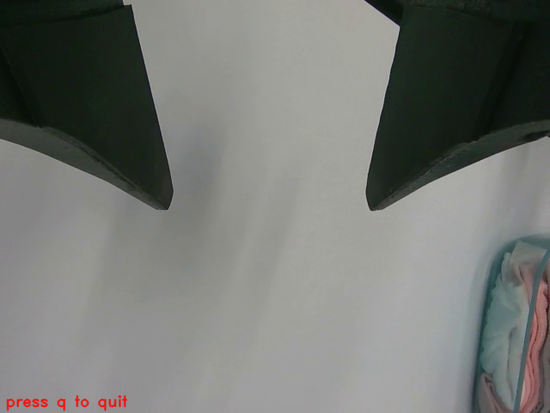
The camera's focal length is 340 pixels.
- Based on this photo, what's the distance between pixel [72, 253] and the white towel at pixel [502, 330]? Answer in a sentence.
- Pixel [72, 253] and the white towel at pixel [502, 330] are 49.7cm apart.
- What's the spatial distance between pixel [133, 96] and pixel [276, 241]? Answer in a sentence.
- Between pixel [133, 96] and pixel [276, 241], the distance is 23.1cm.
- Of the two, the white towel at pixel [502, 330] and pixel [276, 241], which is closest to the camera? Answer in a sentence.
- Of the two, the white towel at pixel [502, 330] and pixel [276, 241], the one nearest the camera is pixel [276, 241].
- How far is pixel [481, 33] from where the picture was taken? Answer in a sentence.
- The camera sees pixel [481, 33] at a depth of 7.3cm.
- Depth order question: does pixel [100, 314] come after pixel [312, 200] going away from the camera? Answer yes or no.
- no
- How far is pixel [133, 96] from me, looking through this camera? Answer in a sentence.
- The photo places pixel [133, 96] at a depth of 11.4cm.
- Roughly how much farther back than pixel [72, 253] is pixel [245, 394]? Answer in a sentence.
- The offset in depth of pixel [245, 394] relative to pixel [72, 253] is 7.8cm.
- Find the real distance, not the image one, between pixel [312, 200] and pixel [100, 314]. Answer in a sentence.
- The segment joining pixel [312, 200] and pixel [100, 314] has a length of 21.7cm.
